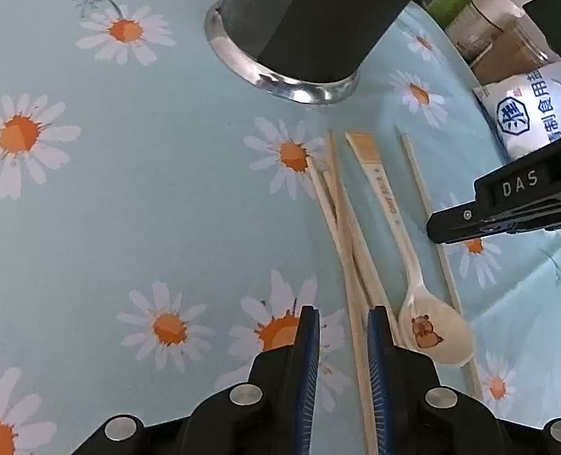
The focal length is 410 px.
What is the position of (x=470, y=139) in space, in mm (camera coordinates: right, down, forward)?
(162, -76, 317)

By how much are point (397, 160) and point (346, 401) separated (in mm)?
162

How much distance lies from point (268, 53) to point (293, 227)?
0.349 feet

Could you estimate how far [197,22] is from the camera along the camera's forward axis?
247 mm

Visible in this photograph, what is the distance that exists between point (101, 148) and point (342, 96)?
0.536ft

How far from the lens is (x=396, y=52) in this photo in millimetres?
334

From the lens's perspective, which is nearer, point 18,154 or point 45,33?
point 18,154

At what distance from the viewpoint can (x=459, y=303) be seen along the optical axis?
0.737 feet

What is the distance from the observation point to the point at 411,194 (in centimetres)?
25.1

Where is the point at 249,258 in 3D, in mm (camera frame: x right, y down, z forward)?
(-14, 14, 186)

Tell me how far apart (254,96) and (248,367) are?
15.4cm

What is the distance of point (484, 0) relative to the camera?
1.104ft

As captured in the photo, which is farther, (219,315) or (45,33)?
(45,33)

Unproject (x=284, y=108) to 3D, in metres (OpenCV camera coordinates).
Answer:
(0.001, -0.072, 0.240)

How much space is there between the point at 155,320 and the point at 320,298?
3.07 inches

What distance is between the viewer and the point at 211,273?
0.175 metres

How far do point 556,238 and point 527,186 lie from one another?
0.233m

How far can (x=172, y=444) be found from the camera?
0.074 meters

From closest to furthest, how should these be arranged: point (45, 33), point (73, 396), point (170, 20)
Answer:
1. point (73, 396)
2. point (45, 33)
3. point (170, 20)

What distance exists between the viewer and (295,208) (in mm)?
209

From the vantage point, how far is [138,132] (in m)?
0.192

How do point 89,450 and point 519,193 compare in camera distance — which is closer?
point 89,450

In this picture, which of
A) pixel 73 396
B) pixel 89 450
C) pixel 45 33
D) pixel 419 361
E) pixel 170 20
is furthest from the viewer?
pixel 170 20
